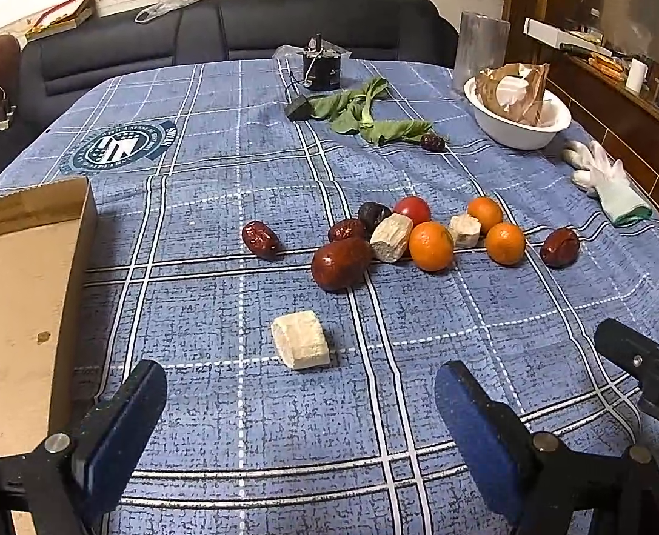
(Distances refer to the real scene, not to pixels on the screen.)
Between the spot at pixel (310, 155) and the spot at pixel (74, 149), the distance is 32.0 cm.
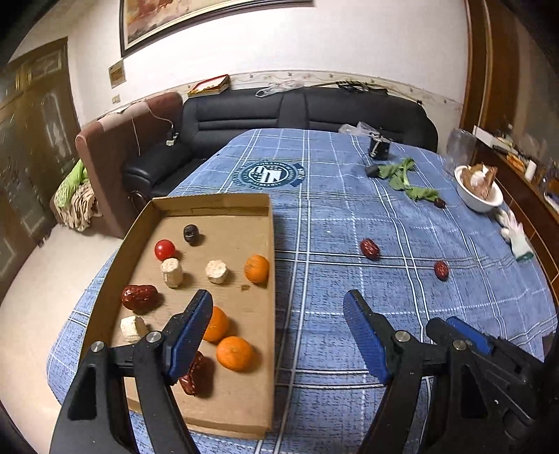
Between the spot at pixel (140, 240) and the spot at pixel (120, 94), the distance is 256.2 cm.
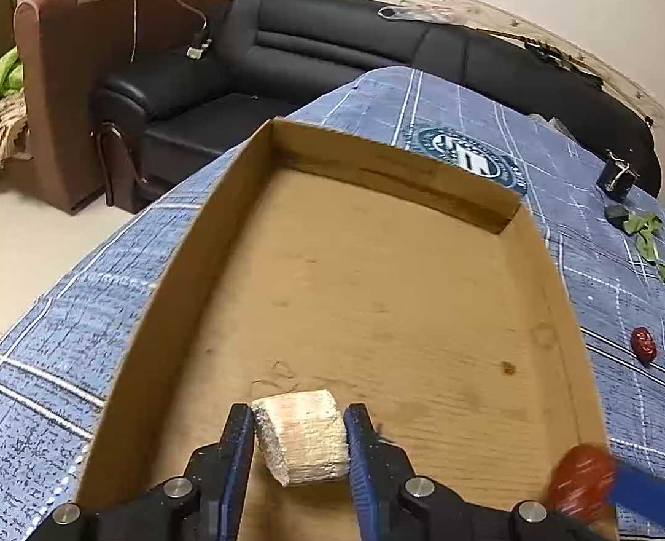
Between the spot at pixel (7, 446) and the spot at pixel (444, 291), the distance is 24.7 cm.
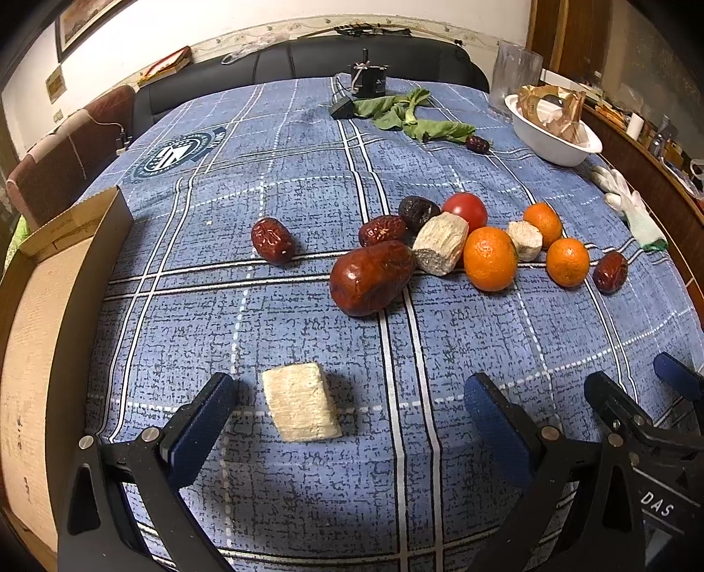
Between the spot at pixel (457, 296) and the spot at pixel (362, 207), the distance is 8.7 cm.
